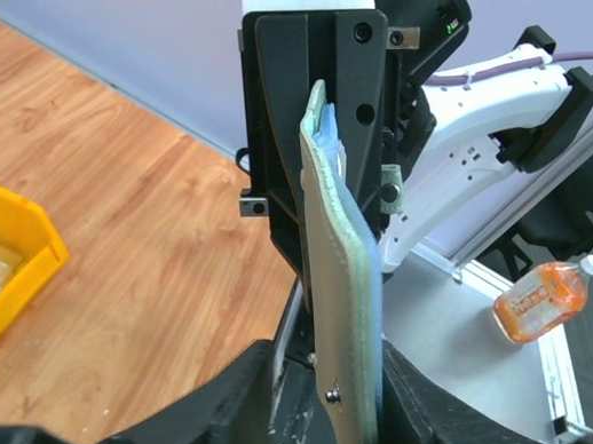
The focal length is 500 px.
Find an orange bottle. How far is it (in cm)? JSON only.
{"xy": [545, 298], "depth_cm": 85.2}
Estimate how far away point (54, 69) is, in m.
0.75
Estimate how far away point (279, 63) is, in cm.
19.5
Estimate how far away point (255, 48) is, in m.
0.21
